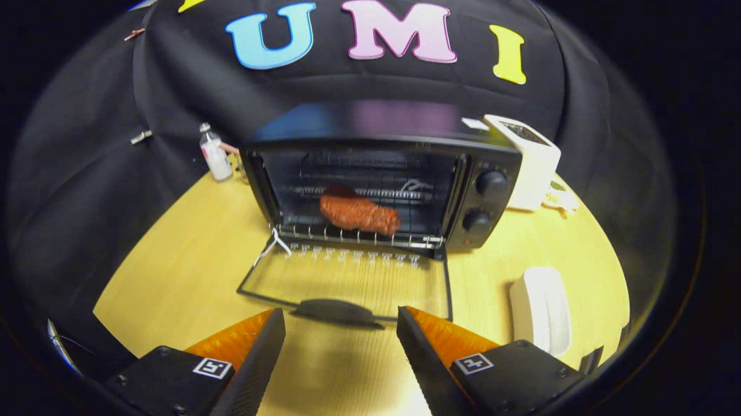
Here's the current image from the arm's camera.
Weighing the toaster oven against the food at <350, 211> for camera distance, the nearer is the toaster oven.
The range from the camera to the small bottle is 0.535 metres.
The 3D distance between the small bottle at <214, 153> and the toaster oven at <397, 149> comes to 0.524 metres.
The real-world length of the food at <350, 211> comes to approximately 0.111 metres.
